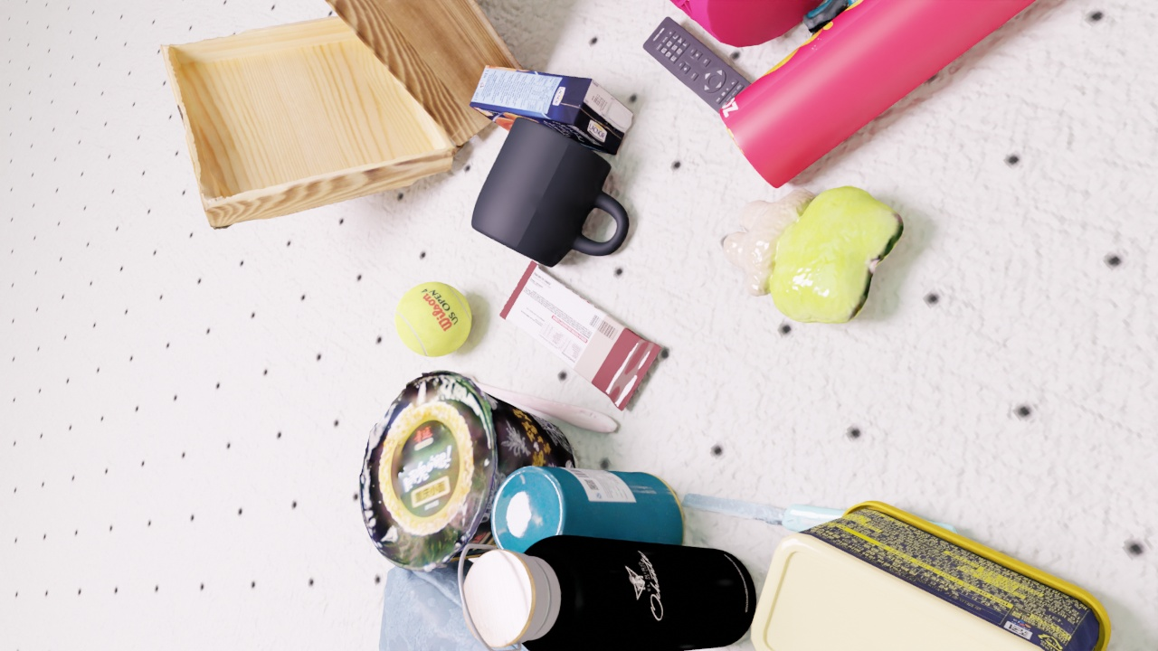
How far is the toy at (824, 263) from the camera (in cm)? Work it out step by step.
Edges: (723, 240), (899, 240)
Actual span ≈ 11.3 cm
Span in pixels = 899 − 723 = 176 px
Focal length ≈ 830 px
Distance from the camera = focal length × actual span ÷ span in pixels = 830 × 11.3 ÷ 176 = 53.3 cm
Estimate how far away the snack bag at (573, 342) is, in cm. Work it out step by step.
Edges: (512, 291), (643, 379)
Actual span ≈ 12.4 cm
Span in pixels = √((643 − 512)² + (379 − 291)²) = 158 px
Distance from the camera = focal length × actual span ÷ span in pixels = 830 × 12.4 ÷ 158 = 65.1 cm
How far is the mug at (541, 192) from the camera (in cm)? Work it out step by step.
Edges: (491, 168), (627, 234)
Actual span ≈ 12.0 cm
Span in pixels = √((627 − 491)² + (234 − 168)²) = 151 px
Distance from the camera = focal length × actual span ÷ span in pixels = 830 × 12.0 ÷ 151 = 66.0 cm
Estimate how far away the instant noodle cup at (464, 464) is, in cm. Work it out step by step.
Edges: (380, 553), (550, 421)
Actual span ≈ 15.8 cm
Span in pixels = √((550 − 380)² + (553 − 421)²) = 215 px
Distance from the camera = focal length × actual span ÷ span in pixels = 830 × 15.8 ÷ 215 = 61.0 cm
